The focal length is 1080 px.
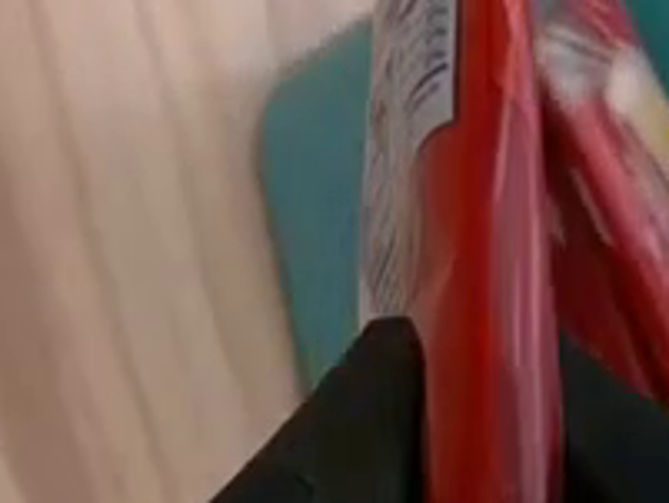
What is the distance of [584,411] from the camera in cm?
8.4

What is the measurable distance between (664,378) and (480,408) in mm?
293

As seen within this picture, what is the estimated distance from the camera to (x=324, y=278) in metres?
0.366

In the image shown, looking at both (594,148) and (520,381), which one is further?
(594,148)

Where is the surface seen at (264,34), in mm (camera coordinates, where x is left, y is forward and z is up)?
(26, 406, 81)

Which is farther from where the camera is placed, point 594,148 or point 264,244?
point 264,244

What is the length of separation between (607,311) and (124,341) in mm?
157

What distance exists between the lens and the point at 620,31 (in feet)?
1.217

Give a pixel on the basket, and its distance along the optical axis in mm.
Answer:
[307, 184], 363 mm

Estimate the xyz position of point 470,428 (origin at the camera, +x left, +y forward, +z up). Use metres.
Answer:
(-0.010, 0.079, -0.013)

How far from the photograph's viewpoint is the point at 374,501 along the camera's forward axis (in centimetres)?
7.0

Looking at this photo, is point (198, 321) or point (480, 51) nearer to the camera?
point (480, 51)

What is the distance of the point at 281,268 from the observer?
1.295 feet

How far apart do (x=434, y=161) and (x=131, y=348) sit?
10.59 inches

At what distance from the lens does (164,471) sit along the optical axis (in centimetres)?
35.2

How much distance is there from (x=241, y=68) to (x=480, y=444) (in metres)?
0.331

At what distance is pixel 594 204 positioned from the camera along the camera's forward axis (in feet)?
1.116

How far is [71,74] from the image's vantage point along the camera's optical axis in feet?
1.146
